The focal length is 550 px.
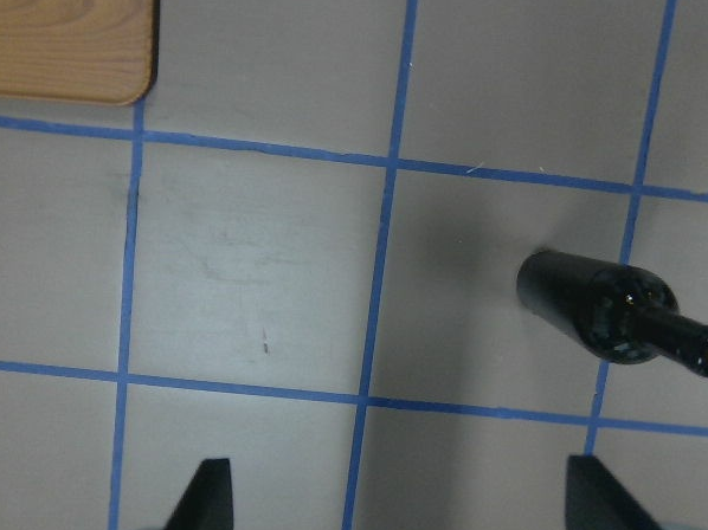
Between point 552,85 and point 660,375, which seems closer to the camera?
point 552,85

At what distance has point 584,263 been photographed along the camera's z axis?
44.3 centimetres

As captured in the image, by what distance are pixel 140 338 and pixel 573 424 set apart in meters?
0.45

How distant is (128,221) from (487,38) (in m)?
0.38

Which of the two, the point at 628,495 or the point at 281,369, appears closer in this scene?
the point at 628,495

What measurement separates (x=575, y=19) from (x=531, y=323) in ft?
0.96

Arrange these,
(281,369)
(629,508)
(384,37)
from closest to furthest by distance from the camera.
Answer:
(629,508) → (384,37) → (281,369)

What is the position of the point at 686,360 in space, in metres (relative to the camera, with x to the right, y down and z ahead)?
(0.187, 0.054, 0.307)

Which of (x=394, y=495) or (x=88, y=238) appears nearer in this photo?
(x=88, y=238)

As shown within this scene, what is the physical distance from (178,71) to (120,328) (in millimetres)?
253

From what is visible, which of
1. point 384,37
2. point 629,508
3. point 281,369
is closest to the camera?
point 629,508

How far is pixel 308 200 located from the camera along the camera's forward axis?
1.732 feet

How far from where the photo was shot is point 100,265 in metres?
0.53

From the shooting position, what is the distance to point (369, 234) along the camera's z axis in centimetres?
53.4

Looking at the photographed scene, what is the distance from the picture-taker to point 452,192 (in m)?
0.53

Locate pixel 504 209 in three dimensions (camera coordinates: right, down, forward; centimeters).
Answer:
(14.7, -5.4, 53.4)

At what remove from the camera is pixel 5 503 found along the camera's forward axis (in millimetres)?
561

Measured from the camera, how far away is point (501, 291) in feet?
1.79

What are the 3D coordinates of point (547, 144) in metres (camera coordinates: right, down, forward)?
(0.186, -0.115, 0.527)

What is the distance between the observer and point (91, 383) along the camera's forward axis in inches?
21.51

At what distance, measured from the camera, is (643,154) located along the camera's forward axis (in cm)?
53.0

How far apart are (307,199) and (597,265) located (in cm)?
26.3

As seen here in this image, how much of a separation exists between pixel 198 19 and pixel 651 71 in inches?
16.85
